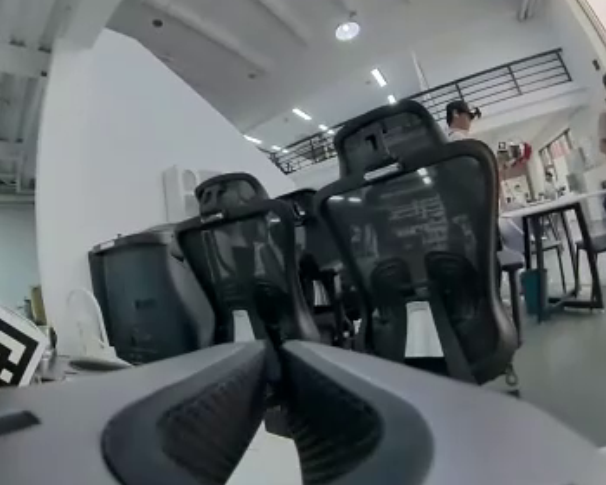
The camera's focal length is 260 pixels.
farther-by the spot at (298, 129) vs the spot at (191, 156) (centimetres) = 354
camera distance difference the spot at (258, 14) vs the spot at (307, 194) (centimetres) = 291
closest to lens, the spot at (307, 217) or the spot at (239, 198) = spot at (239, 198)
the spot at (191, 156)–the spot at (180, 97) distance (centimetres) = 86
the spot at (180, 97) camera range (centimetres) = 279
